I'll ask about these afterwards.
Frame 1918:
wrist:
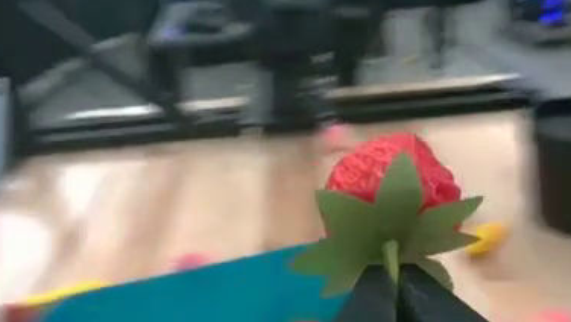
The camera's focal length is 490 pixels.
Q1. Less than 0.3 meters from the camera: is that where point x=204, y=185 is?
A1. No

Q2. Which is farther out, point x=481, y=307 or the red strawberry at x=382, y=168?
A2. Point x=481, y=307

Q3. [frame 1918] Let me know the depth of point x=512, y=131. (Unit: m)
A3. 0.636 meters

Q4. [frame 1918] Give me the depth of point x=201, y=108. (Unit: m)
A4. 0.782 meters

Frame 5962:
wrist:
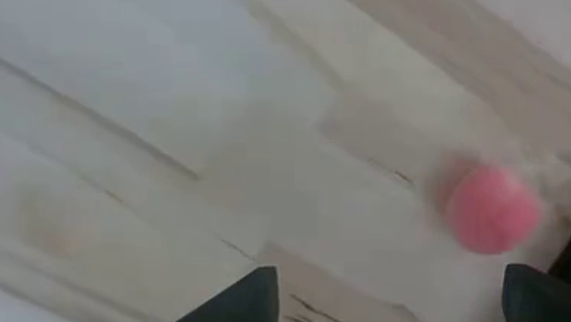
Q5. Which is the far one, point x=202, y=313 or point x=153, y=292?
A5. Point x=153, y=292

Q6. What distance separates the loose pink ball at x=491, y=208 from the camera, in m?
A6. 0.185 meters

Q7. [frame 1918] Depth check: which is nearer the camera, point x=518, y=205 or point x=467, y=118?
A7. Point x=518, y=205

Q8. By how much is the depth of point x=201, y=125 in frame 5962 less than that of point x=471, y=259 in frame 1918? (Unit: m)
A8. 0.225 meters

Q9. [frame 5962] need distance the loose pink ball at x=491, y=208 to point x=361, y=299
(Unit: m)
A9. 0.063 meters

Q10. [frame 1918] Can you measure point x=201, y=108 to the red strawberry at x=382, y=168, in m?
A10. 0.693 meters

